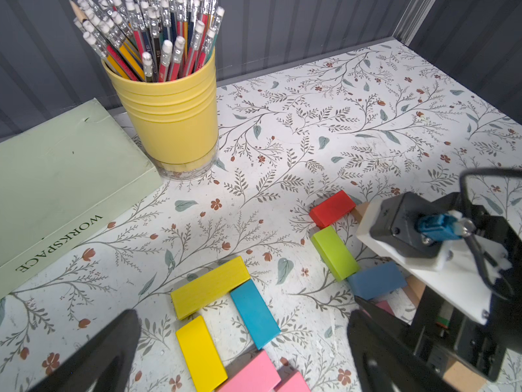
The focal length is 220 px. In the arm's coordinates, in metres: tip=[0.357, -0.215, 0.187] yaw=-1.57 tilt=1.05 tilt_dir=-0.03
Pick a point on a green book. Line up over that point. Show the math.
Green book: pixel (31, 190)
Going straight down, the gripper lands at: (234, 337)
Error right in the image ≈ -0.258 m
Error up in the image ≈ 0.145 m
Image right, in the arm's axes = (cos(yaw), sin(yaw)) = (cos(-1.57), sin(-1.57)) = (0.001, -1.000)
Image up, in the arm's axes = (-sin(yaw), cos(yaw)) = (1.000, 0.001)
Move = error right × image right + error up × image up = -0.258 × (0.001, -1.000) + 0.145 × (1.000, 0.001) = (0.145, 0.258) m
Target = tip + move = (0.357, -0.215) + (0.145, 0.258) = (0.502, 0.043) m
Length of the move = √(0.145² + 0.258²) = 0.296 m
Already lined up (within 0.02 m)? 0.296 ≥ 0.02, so no
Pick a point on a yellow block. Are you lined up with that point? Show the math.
Yellow block: pixel (210, 286)
Going straight down, the gripper lands at: (234, 337)
Error right in the image ≈ -0.029 m
Error up in the image ≈ 0.047 m
Image right, in the arm's axes = (cos(yaw), sin(yaw)) = (cos(-1.57), sin(-1.57)) = (0.001, -1.000)
Image up, in the arm's axes = (-sin(yaw), cos(yaw)) = (1.000, 0.001)
Move = error right × image right + error up × image up = -0.029 × (0.001, -1.000) + 0.047 × (1.000, 0.001) = (0.047, 0.029) m
Target = tip + move = (0.357, -0.215) + (0.047, 0.029) = (0.404, -0.186) m
Length of the move = √(0.047² + 0.029²) = 0.055 m
Lined up (within 0.02 m)? 0.055 ≥ 0.02, so no
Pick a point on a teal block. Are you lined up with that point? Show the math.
Teal block: pixel (254, 317)
Going straight down, the gripper lands at: (234, 337)
Error right in the image ≈ 0.021 m
Error up in the image ≈ 0.017 m
Image right, in the arm's axes = (cos(yaw), sin(yaw)) = (cos(-1.57), sin(-1.57)) = (0.001, -1.000)
Image up, in the arm's axes = (-sin(yaw), cos(yaw)) = (1.000, 0.001)
Move = error right × image right + error up × image up = 0.021 × (0.001, -1.000) + 0.017 × (1.000, 0.001) = (0.017, -0.021) m
Target = tip + move = (0.357, -0.215) + (0.017, -0.021) = (0.374, -0.236) m
Length of the move = √(0.017² + (-0.021)²) = 0.027 m
Lined up (within 0.02 m)? 0.027 ≥ 0.02, so no
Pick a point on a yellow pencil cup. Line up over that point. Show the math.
Yellow pencil cup: pixel (173, 115)
Going straight down, the gripper lands at: (234, 337)
Error right in the image ≈ -0.071 m
Error up in the image ≈ 0.183 m
Image right, in the arm's axes = (cos(yaw), sin(yaw)) = (cos(-1.57), sin(-1.57)) = (0.001, -1.000)
Image up, in the arm's axes = (-sin(yaw), cos(yaw)) = (1.000, 0.001)
Move = error right × image right + error up × image up = -0.071 × (0.001, -1.000) + 0.183 × (1.000, 0.001) = (0.183, 0.071) m
Target = tip + move = (0.357, -0.215) + (0.183, 0.071) = (0.540, -0.144) m
Length of the move = √(0.183² + 0.071²) = 0.196 m
Already lined up (within 0.02 m)? 0.196 ≥ 0.02, so no
